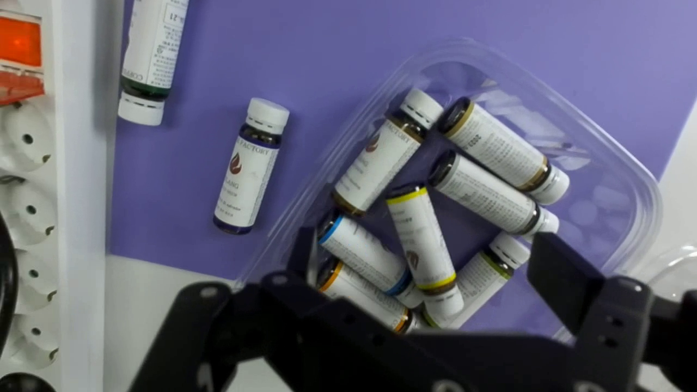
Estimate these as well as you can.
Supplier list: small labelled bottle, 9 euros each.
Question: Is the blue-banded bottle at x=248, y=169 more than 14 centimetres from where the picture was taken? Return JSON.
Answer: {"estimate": true}

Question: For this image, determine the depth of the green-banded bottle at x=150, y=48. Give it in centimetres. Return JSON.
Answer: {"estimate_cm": 20.3}

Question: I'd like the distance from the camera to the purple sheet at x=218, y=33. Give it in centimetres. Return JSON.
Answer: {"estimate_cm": 22.2}

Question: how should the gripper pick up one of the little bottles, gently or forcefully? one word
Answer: Gently

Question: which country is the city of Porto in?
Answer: Porto is in Portugal.

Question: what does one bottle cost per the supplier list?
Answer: One bottle costs 9 euros.

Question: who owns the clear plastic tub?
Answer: Can't tell from the photo.

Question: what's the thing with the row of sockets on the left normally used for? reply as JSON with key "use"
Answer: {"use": "powering several electrical devices from one outlet"}

